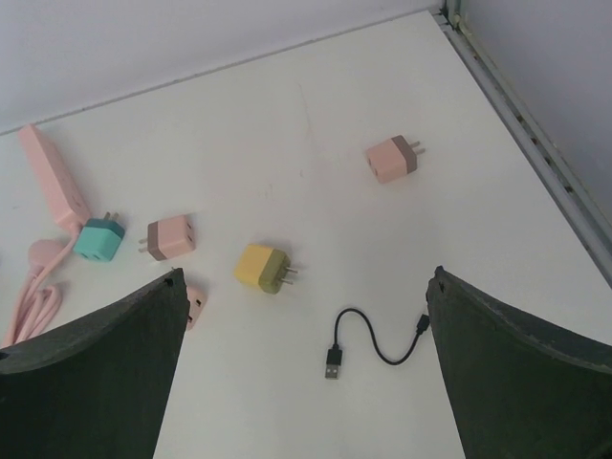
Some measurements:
**Question:** how far the mint-green USB plug near (x=98, y=239) from gripper fingers
1) 3.7 inches
2) 1.8 inches
3) 7.7 inches
4) 16.0 inches
**Answer:** 4

**Question:** How far must I push the gripper forward so the fingertips line up with the yellow plug near (x=262, y=268)?
1) 18.4 inches
2) 3.2 inches
3) 5.7 inches
4) 10.3 inches
**Answer:** 3

**Question:** Horizontal alignment with the yellow plug near (x=262, y=268) requires moving which way, left or right?
1) left
2) right
**Answer:** 1

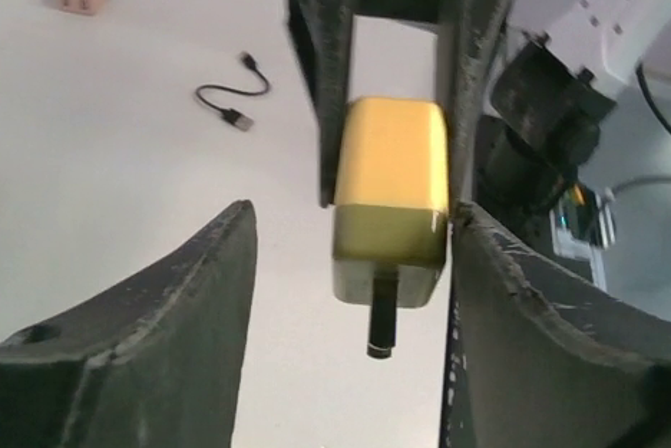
**Question:** how far the yellow plug from gripper fingers
**Answer:** 0.5 inches.

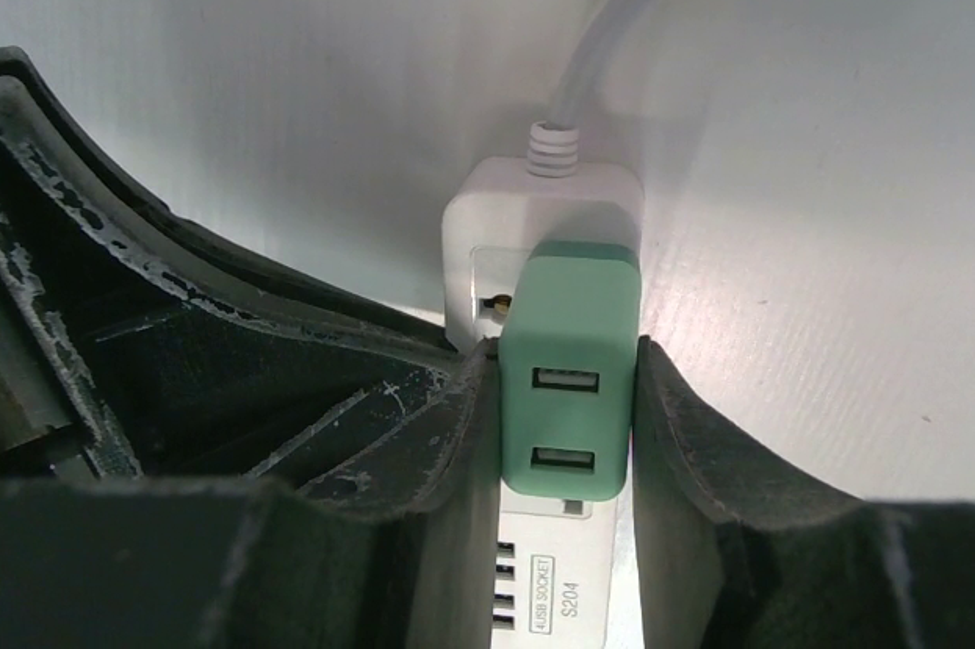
**Question:** how far the mint-green USB plug from gripper fingers
1) 0.3 inches
2) 0.9 inches
3) 0.5 inches
**Answer:** 2

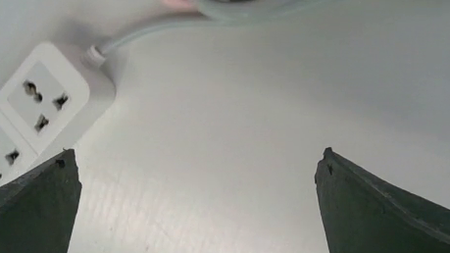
**Question:** how far the white power strip from gripper fingers
1) 5.4 inches
2) 1.9 inches
3) 3.2 inches
4) 1.2 inches
**Answer:** 1

